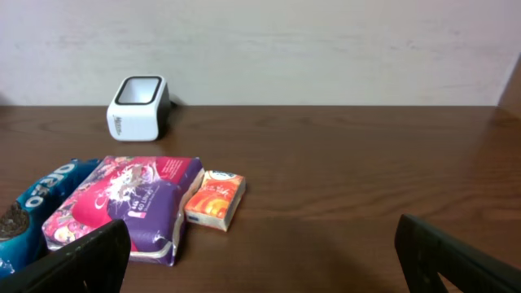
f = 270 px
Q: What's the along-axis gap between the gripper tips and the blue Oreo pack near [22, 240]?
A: Estimated 0.117 metres.
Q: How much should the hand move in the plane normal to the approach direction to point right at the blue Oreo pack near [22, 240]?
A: Go 0.226 metres left and 0.116 metres down.
